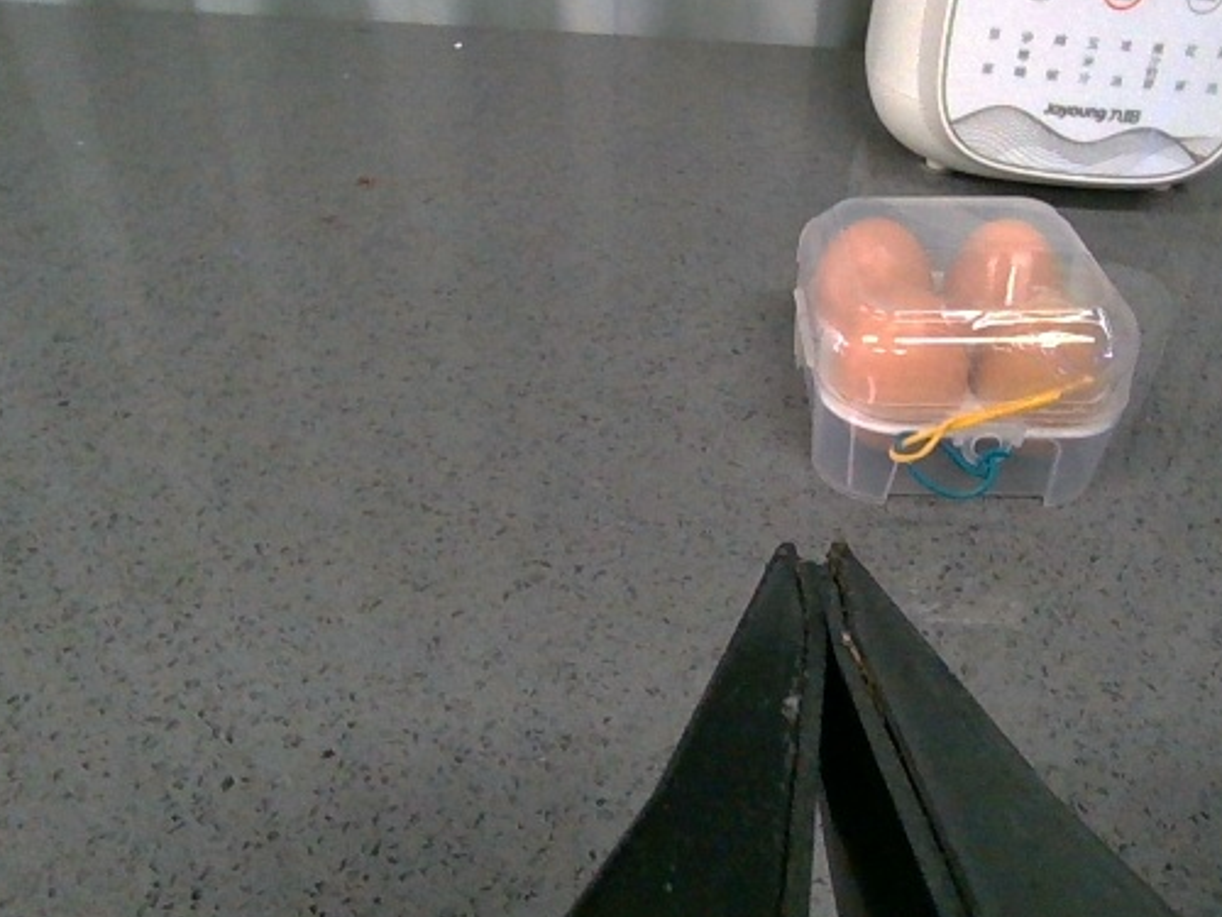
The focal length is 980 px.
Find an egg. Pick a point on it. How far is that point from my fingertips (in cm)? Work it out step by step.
Where the fingertips would meet: at (795, 580), depth ≈ 10.2 cm
Egg: at (1008, 262), depth ≈ 32.9 cm
Ahead = object depth - fingertip depth = 32.9 - 10.2 = 22.7 cm
Right of the fingertips ≈ 9.2 cm
Down from the fingertips ≈ -5.9 cm
Total distance = √(ahead² + right² + down²) = √(22.7² + 9.2² + (-5.9)²) = 25.2 cm
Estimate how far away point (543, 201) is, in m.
0.492
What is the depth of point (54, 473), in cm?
30.8
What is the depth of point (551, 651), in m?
0.259
